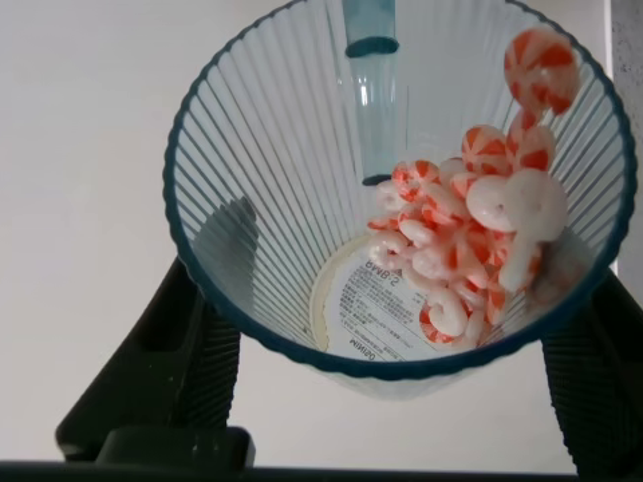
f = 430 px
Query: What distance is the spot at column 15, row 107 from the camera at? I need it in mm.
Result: 296 mm
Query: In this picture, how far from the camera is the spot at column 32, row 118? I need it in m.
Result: 0.30 m
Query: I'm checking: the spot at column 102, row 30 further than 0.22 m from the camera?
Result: Yes
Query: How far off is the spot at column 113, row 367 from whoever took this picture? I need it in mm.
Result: 76 mm
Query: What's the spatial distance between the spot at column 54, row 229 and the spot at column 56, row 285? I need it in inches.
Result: 2 in
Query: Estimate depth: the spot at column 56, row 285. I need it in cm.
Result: 36 cm
